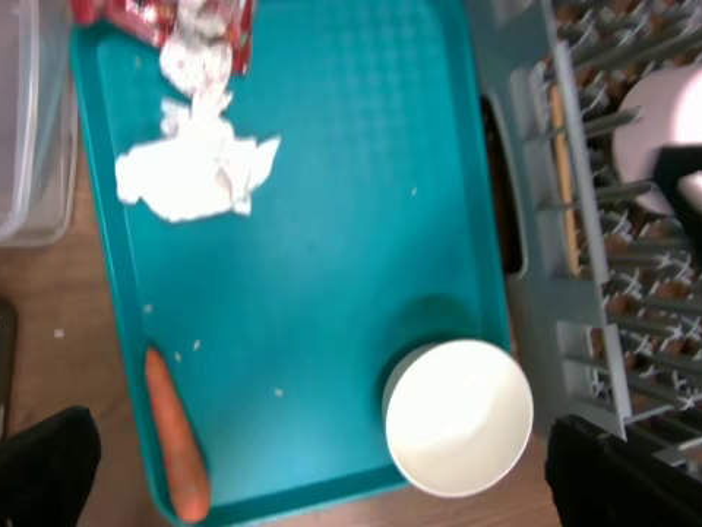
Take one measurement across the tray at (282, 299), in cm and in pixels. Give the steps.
Real span ≈ 30.1 cm
Opposite edges: (111, 284), (493, 224)
Span in the image = √((493 − 111)² + (284 − 224)²) = 387 px
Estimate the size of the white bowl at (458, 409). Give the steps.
Real span ≈ 12.2 cm
Opposite edges: (450, 341), (467, 495)
Span in the image = √((467 − 450)² + (495 − 341)²) = 155 px
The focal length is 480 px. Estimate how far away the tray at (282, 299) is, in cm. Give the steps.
Depth = focal length × real span ÷ span in the image = 480 × 30.1 ÷ 387 = 37.3 cm
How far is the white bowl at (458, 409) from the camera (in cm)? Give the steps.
Depth = focal length × real span ÷ span in the image = 480 × 12.2 ÷ 155 = 37.8 cm
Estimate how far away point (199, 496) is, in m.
0.347
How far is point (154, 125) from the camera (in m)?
0.354
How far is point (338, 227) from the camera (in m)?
0.381
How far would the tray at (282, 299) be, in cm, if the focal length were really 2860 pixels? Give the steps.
Depth = focal length × real span ÷ span in the image = 2860 × 30.1 ÷ 387 = 222.4 cm
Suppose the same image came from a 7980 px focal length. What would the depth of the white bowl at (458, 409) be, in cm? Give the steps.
Depth = focal length × real span ÷ span in the image = 7980 × 12.2 ÷ 155 = 628.1 cm
